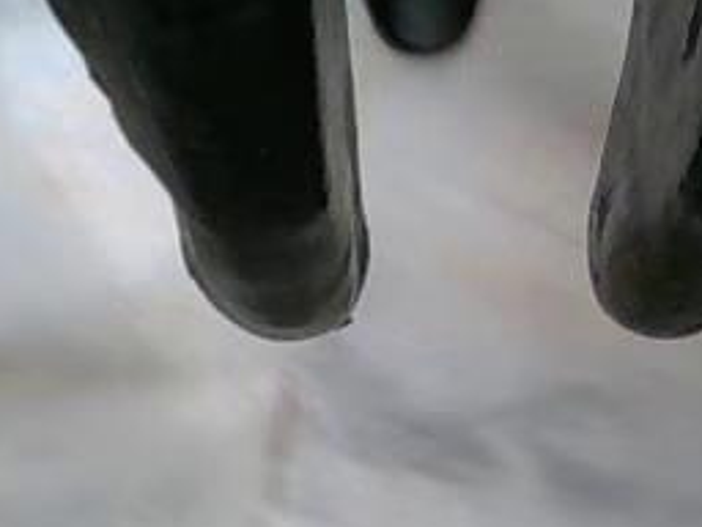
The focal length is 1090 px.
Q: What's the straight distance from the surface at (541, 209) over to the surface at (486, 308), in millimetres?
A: 63 millimeters
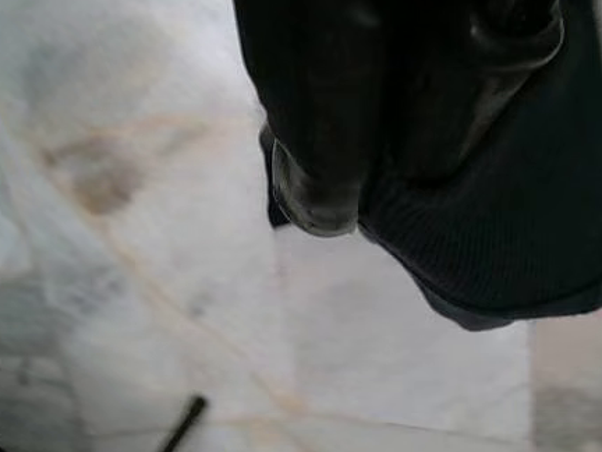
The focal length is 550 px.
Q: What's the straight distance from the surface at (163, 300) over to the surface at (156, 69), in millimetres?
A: 276 millimeters
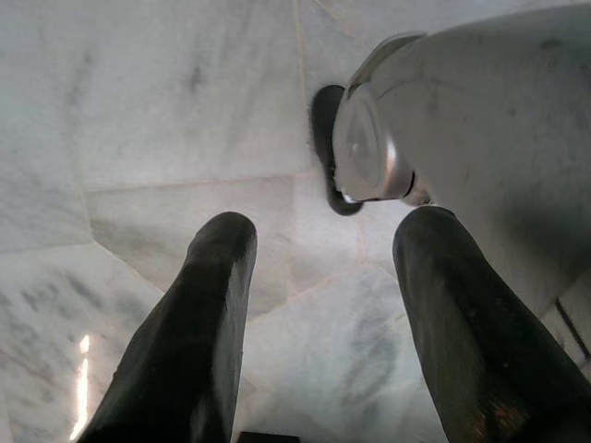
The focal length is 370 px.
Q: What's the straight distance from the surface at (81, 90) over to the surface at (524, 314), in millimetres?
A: 634 millimeters
